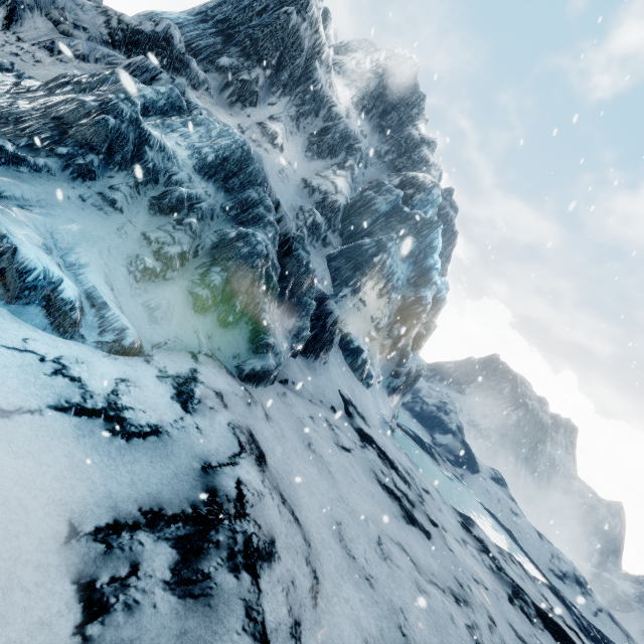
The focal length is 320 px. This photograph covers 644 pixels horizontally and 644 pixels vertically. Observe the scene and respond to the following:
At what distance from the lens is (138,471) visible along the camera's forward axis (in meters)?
4.23

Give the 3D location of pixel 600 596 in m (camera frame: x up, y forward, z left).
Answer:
(-44.47, 52.22, -45.12)

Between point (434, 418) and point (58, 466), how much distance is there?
176ft

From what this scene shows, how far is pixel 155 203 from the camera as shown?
8.30 m

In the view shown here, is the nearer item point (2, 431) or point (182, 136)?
point (2, 431)

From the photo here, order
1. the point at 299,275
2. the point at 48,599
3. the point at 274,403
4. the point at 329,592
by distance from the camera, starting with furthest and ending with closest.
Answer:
the point at 299,275 → the point at 274,403 → the point at 329,592 → the point at 48,599

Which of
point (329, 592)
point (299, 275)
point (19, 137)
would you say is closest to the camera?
point (329, 592)

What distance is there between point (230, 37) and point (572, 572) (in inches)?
2371

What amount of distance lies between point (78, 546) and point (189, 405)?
2.81 m

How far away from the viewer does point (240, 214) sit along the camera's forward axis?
10.4m

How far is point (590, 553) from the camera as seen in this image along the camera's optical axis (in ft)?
242

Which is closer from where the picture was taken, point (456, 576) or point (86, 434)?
point (86, 434)

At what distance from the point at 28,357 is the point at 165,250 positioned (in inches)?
162

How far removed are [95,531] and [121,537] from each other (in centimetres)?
27

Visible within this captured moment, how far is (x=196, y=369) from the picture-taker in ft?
23.2

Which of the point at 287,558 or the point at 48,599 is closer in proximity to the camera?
the point at 48,599

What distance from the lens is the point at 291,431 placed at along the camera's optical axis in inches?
360

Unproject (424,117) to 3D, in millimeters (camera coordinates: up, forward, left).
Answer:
(23391, 36781, -11667)

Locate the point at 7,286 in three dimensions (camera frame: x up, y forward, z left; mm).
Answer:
(509, 4590, 4482)

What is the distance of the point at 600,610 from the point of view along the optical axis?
111 ft

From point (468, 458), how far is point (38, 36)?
55.5 meters

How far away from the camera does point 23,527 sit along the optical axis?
117 inches

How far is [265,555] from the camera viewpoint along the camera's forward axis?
4.45m
